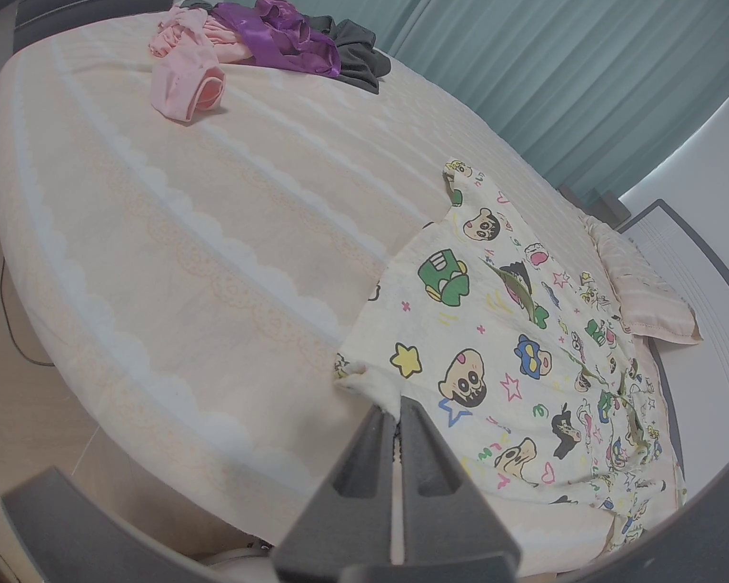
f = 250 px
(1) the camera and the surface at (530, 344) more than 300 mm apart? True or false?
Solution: false
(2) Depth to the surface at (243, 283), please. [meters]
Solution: 0.130 m
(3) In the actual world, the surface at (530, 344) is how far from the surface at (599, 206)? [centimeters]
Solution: 175.3 cm
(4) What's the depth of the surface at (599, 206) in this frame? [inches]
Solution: 43.9 in
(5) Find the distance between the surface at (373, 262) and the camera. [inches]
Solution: 7.1 in
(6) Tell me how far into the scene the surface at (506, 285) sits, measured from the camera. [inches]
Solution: 8.3 in
